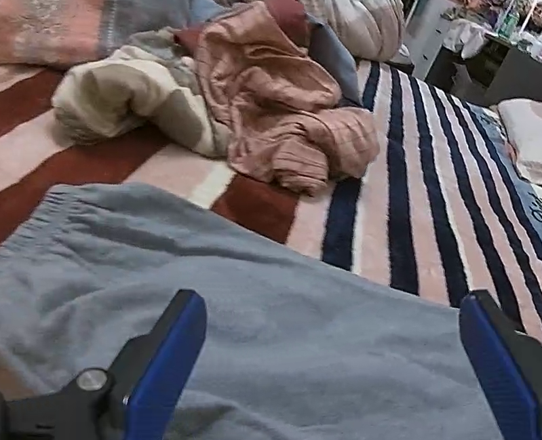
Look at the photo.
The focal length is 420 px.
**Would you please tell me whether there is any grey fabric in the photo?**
Yes, there is grey fabric in the photo.

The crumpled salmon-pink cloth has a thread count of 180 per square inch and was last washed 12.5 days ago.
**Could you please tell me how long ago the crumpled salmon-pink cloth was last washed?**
It was last washed 12.5 days ago.

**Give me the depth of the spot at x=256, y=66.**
45.7 cm

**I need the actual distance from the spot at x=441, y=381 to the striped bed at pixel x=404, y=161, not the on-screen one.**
44.4 cm

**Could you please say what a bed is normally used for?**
Sleeping or resting

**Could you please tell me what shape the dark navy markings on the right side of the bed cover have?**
They are long, narrow bands.

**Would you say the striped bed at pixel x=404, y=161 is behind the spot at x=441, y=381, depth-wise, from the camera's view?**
yes

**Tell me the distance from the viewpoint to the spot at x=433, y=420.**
24.8 cm

